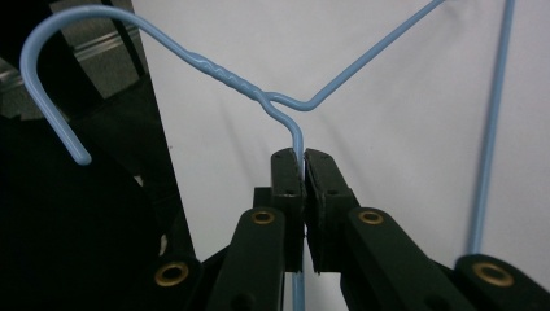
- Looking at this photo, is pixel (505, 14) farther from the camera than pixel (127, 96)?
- no
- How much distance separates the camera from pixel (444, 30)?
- 18.8 centimeters
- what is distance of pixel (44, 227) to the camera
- 18.7 centimeters
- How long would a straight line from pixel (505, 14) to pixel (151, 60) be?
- 24.8 centimeters
